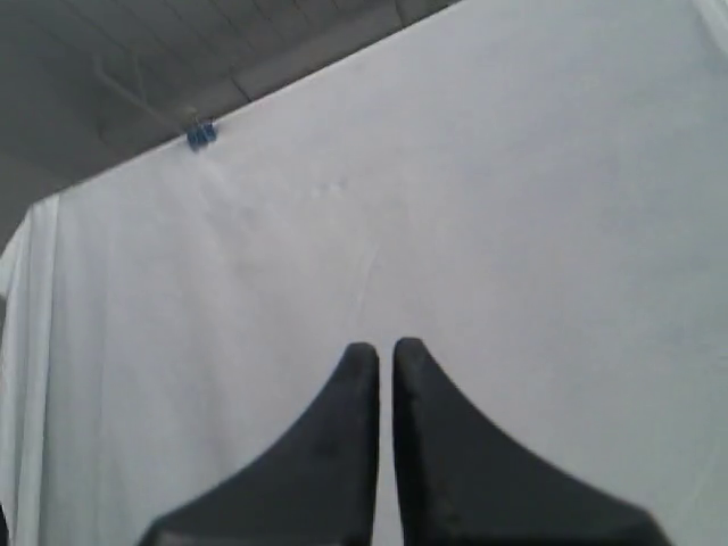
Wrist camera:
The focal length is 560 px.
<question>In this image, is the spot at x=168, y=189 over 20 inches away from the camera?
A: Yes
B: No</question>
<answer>A</answer>
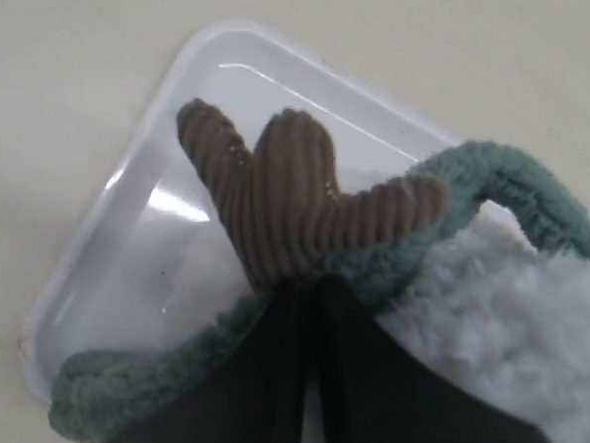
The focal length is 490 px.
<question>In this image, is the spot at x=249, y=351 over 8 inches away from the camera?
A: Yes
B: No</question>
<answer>B</answer>
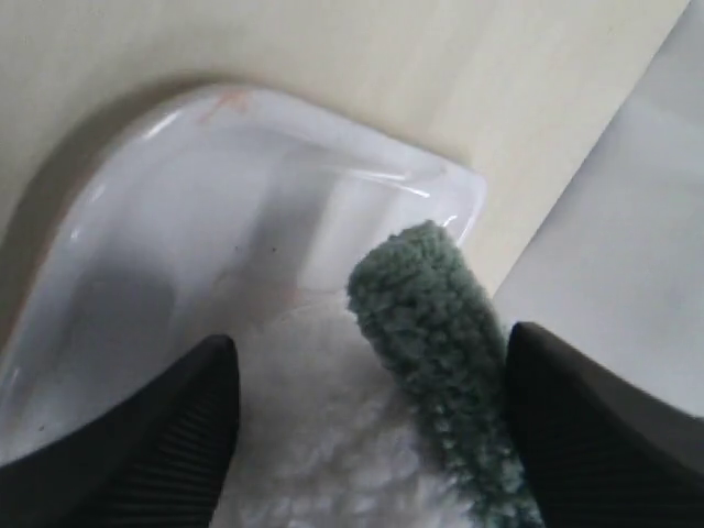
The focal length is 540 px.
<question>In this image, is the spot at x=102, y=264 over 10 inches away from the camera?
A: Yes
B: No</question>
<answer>B</answer>
